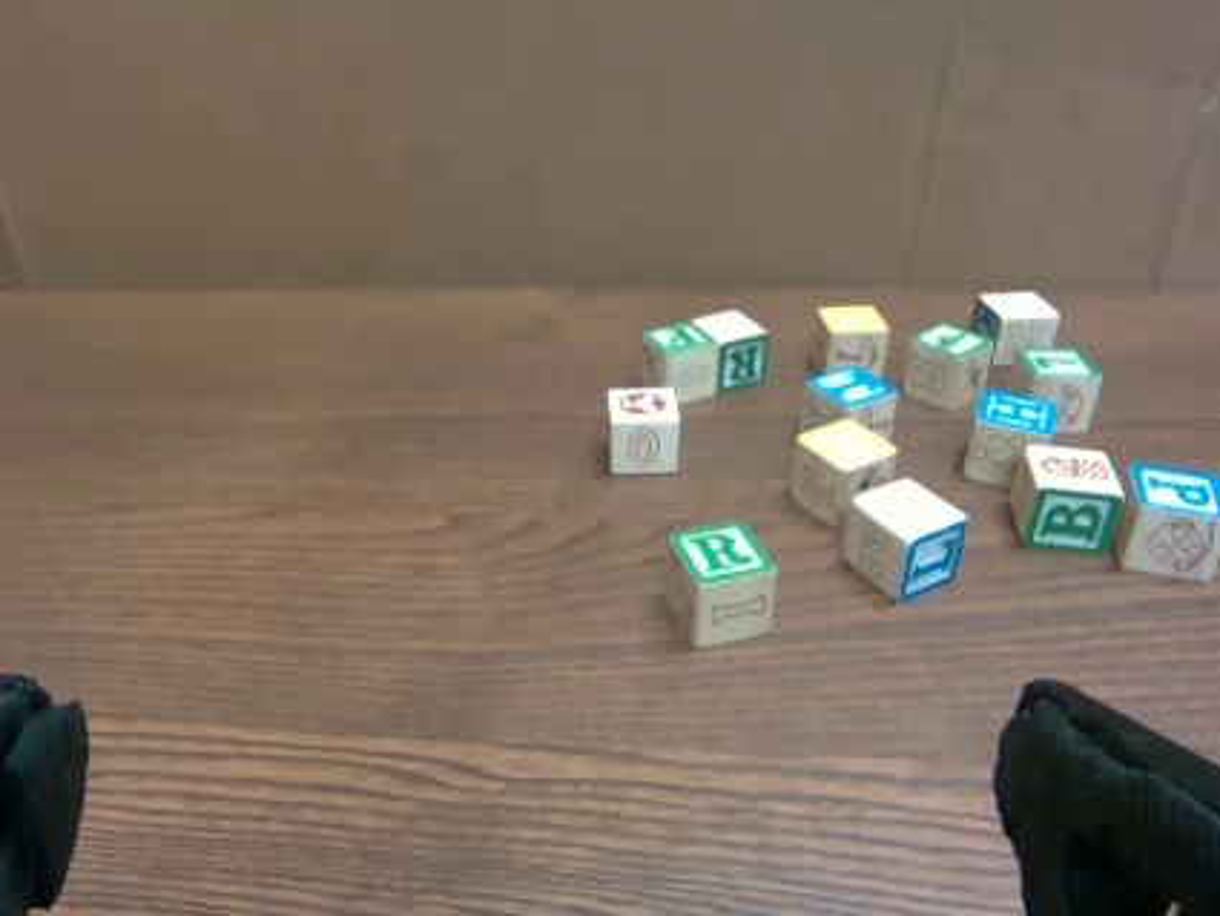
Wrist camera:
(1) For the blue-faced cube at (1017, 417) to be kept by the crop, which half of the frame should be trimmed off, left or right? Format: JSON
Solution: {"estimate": "left"}
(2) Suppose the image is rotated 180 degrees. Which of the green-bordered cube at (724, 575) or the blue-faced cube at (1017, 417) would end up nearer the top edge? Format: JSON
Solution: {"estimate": "the green-bordered cube"}
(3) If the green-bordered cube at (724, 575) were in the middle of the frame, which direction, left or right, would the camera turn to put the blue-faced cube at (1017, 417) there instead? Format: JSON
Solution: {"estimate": "right"}
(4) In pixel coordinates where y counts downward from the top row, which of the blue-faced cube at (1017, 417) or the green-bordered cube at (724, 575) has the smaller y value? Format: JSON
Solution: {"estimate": "the blue-faced cube"}
